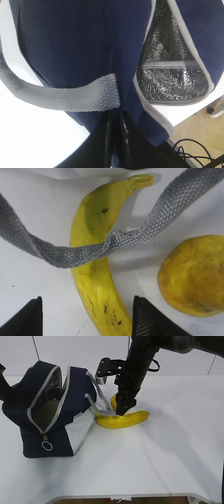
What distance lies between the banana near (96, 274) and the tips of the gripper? 5.9 centimeters
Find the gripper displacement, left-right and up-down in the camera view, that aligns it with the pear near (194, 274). right: 8.1 centimeters / up: 0.1 centimeters
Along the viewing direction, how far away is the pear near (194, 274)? 16.2 centimeters
